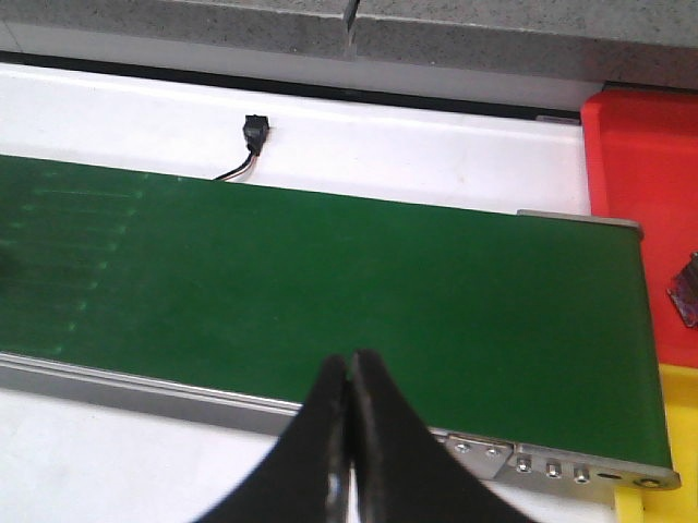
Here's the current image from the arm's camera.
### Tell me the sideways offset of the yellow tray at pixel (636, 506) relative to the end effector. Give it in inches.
Right: 6 in.

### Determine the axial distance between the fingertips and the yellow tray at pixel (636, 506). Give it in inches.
5 in.

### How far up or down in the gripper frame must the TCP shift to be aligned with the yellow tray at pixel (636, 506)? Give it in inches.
Down: 6 in.

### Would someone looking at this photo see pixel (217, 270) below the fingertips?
No.

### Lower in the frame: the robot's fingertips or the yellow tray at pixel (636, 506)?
The yellow tray at pixel (636, 506).

